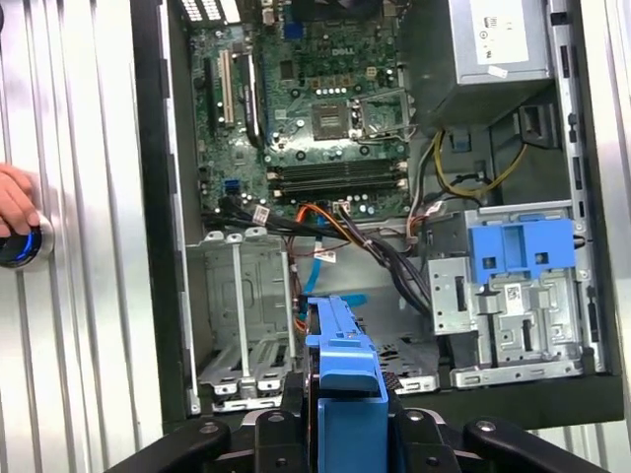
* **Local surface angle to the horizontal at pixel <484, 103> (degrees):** 90°
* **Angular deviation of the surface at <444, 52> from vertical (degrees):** 0°
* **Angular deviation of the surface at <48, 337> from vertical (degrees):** 90°
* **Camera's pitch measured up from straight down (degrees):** 3°
